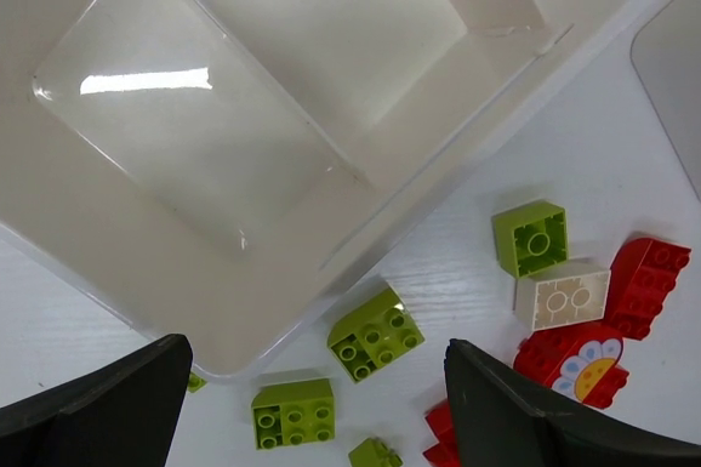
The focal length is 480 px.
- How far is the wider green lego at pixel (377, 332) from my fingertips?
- 11.2 centimeters.
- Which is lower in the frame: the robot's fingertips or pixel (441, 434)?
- Pixel (441, 434).
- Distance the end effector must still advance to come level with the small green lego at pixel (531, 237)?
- 10.4 centimeters.
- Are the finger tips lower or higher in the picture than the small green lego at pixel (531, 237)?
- Lower.
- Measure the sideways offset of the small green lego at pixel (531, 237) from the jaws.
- Right: 11.2 centimeters.
